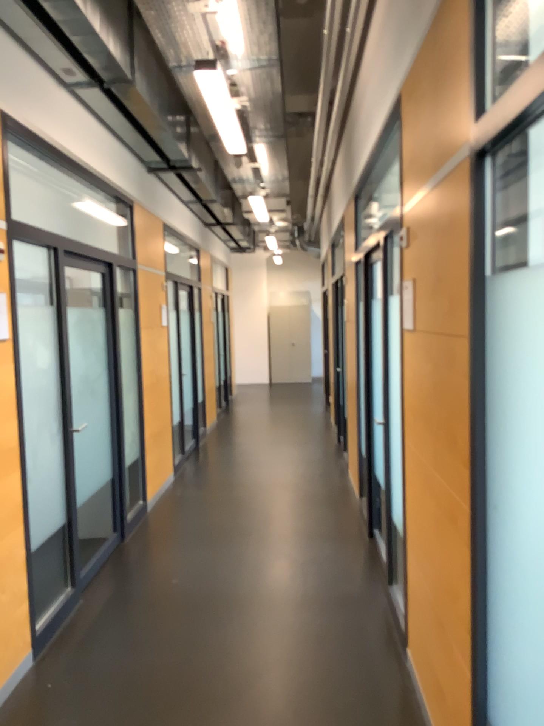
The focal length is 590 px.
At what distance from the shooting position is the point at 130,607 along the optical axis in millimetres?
3354

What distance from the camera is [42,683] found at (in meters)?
2.67

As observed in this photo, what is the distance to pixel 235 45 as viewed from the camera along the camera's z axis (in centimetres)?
356

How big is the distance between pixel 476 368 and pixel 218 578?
8.56ft

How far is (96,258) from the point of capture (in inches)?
146

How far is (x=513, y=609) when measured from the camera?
142 centimetres

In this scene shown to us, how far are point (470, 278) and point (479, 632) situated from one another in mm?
1003

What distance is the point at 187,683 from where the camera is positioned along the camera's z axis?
2662mm

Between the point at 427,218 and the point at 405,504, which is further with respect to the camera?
the point at 405,504

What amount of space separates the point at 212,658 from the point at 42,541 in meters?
1.05

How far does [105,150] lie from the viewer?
13.7ft

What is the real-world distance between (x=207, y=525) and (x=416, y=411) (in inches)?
105

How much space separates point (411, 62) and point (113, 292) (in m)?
2.64

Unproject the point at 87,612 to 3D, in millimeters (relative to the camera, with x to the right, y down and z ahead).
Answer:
(-1014, 1425, 3293)

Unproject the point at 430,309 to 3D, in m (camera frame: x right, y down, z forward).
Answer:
(0.57, -0.16, 2.13)

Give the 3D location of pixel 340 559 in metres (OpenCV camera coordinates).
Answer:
(0.46, 1.35, 3.96)

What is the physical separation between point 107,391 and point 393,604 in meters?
2.45

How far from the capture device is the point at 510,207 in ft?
5.12

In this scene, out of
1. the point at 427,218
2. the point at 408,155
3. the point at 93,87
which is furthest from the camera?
the point at 93,87

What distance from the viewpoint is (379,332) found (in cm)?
396

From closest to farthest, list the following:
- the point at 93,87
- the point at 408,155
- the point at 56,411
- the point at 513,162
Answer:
the point at 513,162
the point at 408,155
the point at 56,411
the point at 93,87

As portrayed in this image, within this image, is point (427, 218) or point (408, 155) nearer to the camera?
point (427, 218)

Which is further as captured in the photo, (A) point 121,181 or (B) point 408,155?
(A) point 121,181
